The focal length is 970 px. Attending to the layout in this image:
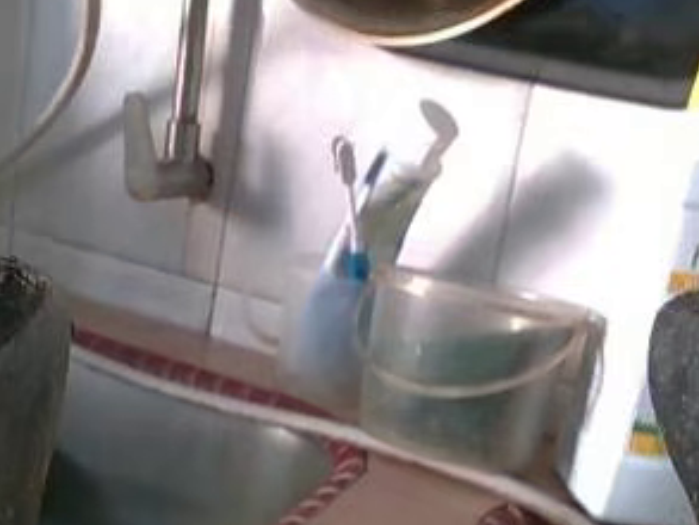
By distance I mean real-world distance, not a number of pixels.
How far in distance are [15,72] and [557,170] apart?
42.0cm

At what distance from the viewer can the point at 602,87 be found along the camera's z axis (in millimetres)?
550

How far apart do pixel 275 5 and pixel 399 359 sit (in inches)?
10.59

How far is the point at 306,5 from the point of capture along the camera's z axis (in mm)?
609

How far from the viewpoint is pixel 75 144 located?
2.340ft

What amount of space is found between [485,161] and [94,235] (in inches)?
12.02

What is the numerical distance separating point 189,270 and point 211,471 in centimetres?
16.2

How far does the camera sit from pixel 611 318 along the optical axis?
1.618ft

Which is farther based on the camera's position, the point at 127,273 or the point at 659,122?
the point at 127,273

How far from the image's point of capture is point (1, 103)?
735 mm

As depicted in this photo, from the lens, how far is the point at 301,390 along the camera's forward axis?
1.930 ft

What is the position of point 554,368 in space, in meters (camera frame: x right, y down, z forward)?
(0.103, 0.054, 0.496)

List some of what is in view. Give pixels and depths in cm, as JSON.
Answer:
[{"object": "faucet", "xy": [196, 15], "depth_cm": 62.7}]

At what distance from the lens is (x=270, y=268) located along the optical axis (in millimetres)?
662

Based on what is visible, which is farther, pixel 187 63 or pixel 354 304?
pixel 187 63

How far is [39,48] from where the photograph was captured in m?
0.714

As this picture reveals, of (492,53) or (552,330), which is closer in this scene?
(552,330)

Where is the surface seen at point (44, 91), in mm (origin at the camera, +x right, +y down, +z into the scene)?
(-235, -131, 719)
